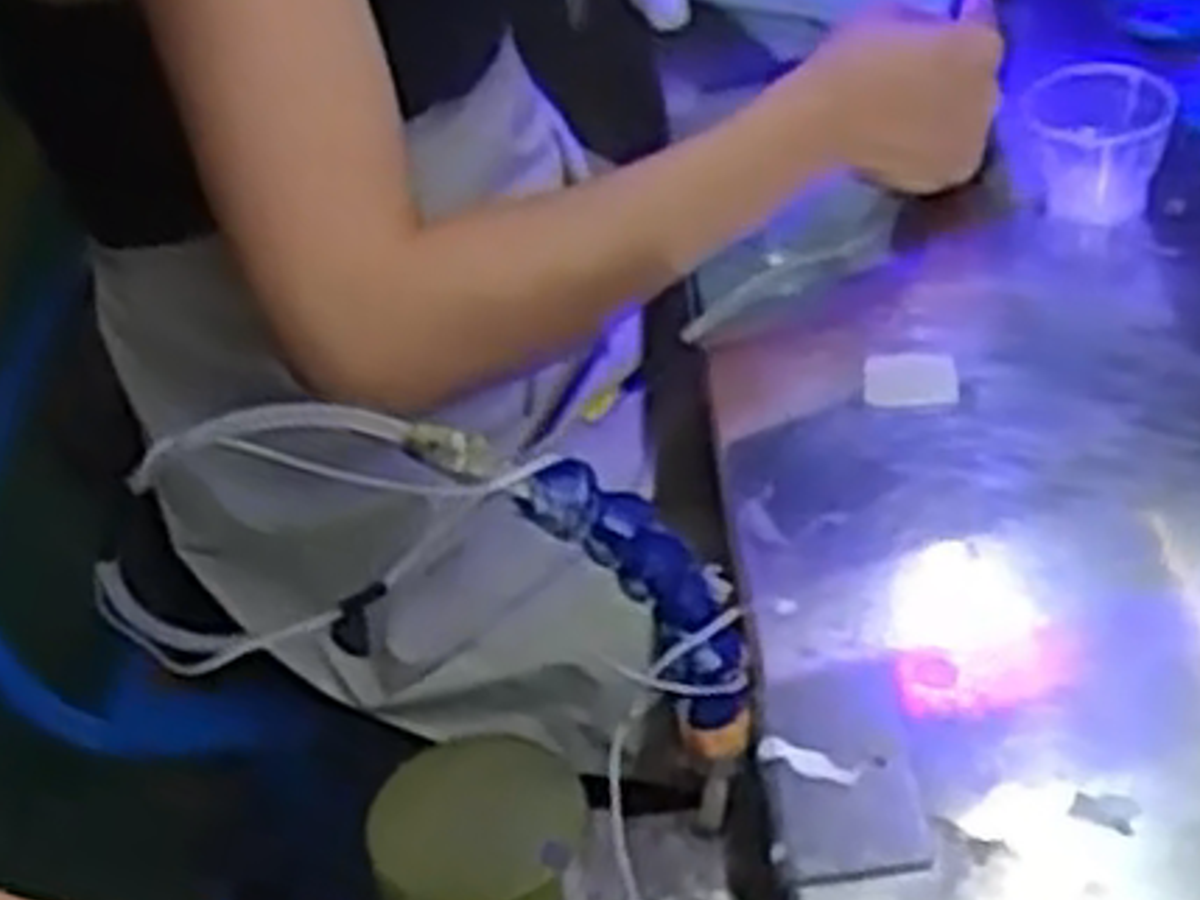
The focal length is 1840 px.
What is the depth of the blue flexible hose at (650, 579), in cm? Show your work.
Edges: (542, 465), (746, 748)
Physical size ~ 11.3 cm
Apparent size = sqrt((746 - 542)**2 + (748 - 465)**2) = 349 px
Distance = focal length * physical size / apparent size = 1840 * 11.3 / 349 = 59.6 cm
